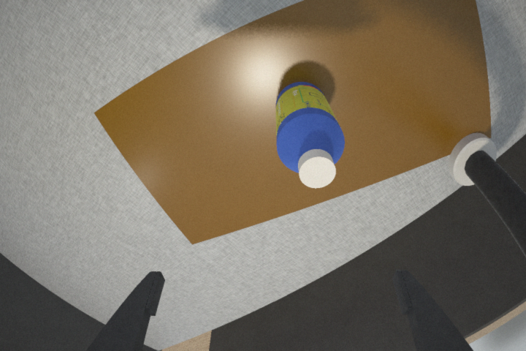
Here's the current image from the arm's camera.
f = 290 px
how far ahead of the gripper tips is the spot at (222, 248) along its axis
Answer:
0.263 m
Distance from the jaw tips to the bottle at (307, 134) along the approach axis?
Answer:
0.150 m
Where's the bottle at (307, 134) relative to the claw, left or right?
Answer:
right
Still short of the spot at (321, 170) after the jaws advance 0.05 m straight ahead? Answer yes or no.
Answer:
yes
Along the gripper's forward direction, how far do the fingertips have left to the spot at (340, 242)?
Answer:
0.266 m
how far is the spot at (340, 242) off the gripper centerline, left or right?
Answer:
0.112 m to the right
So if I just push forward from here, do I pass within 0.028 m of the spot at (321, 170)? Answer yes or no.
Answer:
no
